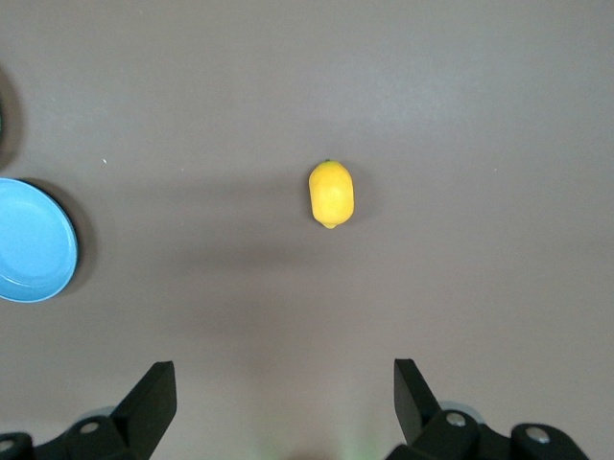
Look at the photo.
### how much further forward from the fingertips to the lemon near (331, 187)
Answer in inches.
About 12.7 in.

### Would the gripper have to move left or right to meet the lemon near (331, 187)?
Right.

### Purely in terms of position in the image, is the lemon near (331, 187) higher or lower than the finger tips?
Higher.

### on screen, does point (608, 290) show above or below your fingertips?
Above.

